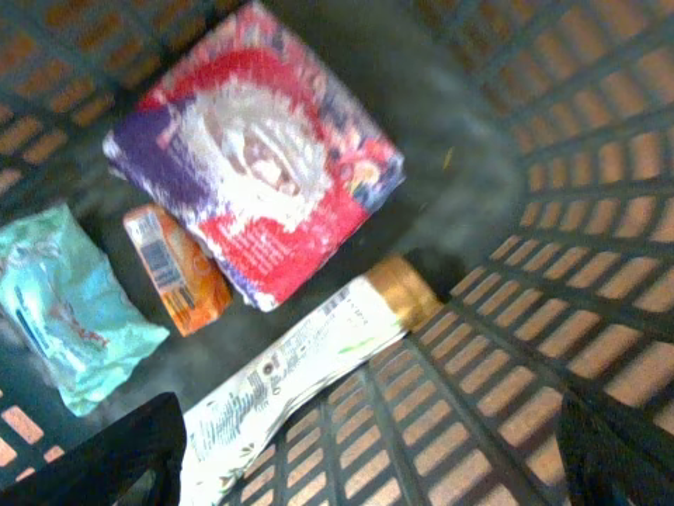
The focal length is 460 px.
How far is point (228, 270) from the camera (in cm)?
26.0
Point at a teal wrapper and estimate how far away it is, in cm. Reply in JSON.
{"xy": [41, 266], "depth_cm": 26.3}
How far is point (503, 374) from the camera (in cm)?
20.1
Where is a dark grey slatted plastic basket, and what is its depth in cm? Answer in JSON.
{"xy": [615, 174], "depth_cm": 23.6}
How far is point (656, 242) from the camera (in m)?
0.20
